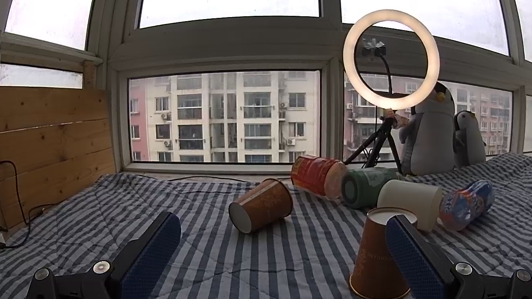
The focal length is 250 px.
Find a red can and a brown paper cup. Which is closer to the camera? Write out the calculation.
Red can: pixel (317, 175), depth ~ 48.5 cm
Brown paper cup: pixel (267, 202), depth ~ 37.0 cm
Depths: 37.0 < 48.5
Answer: brown paper cup
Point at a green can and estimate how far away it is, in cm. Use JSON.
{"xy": [362, 186], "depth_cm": 43.6}
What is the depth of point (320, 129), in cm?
75.0
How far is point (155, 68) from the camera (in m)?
0.68
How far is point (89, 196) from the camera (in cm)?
43.4
